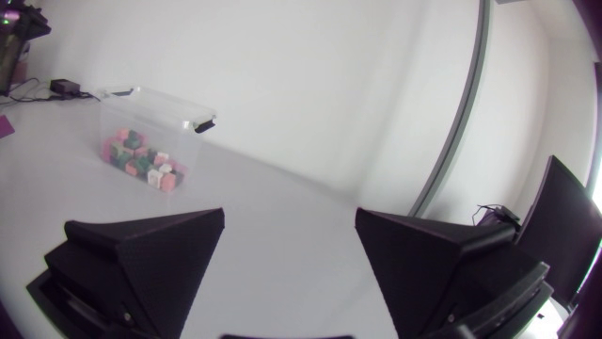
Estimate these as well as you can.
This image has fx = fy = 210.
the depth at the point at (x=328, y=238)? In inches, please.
19.4
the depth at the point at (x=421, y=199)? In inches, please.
25.5
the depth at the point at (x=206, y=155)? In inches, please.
26.6
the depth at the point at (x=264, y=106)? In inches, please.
30.2
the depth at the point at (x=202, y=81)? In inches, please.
28.8
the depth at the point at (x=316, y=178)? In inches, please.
33.7
